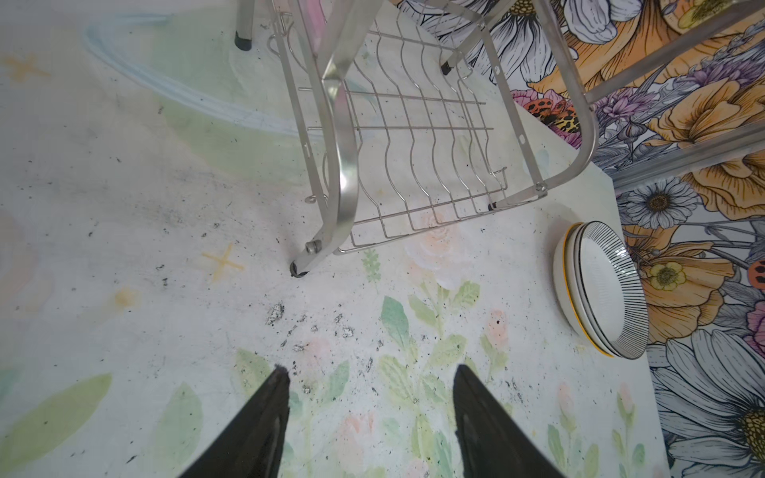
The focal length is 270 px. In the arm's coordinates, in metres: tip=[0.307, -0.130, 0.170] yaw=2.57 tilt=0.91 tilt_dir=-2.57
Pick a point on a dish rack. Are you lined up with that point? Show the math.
Dish rack: at (343, 177)
Where the gripper would land, going straight down: (280, 354)
Offset right in the image: about -0.007 m (measured in the arm's xy plane; from this camera angle, the point appears right of the landing spot)
Offset up in the image: about 0.081 m
Image right, in the arm's axes = (cos(yaw), sin(yaw)) = (cos(2.57), sin(2.57)) = (-0.841, 0.541)
Image up, in the arm's axes = (-sin(yaw), cos(yaw)) = (-0.541, -0.841)
Move = offset right * image right + offset up * image up = -0.007 * (-0.841, 0.541) + 0.081 * (-0.541, -0.841) = (-0.038, -0.072) m
Target = tip + move = (0.307, -0.130) + (-0.038, -0.072) = (0.269, -0.202) m
Length of the move = sqrt((-0.038)^2 + (-0.072)^2) = 0.081 m
Lined up (within 0.02 m)? 0.081 >= 0.02, so no
